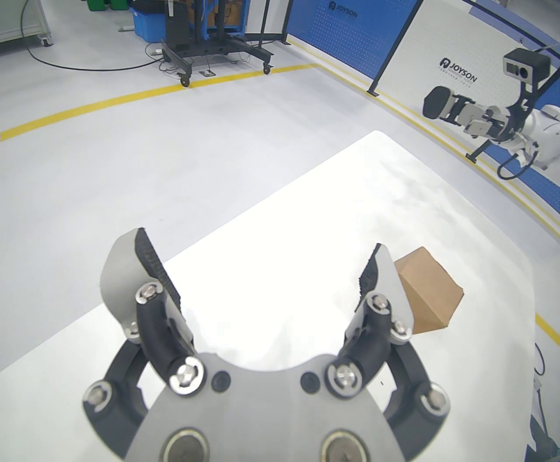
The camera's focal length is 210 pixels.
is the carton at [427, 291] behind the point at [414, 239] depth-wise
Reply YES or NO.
NO
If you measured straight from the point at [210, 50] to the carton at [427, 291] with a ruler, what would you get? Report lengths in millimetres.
2465 millimetres
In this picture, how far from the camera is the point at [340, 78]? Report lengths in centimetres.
274.5 centimetres
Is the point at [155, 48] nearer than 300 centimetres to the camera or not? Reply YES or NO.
YES
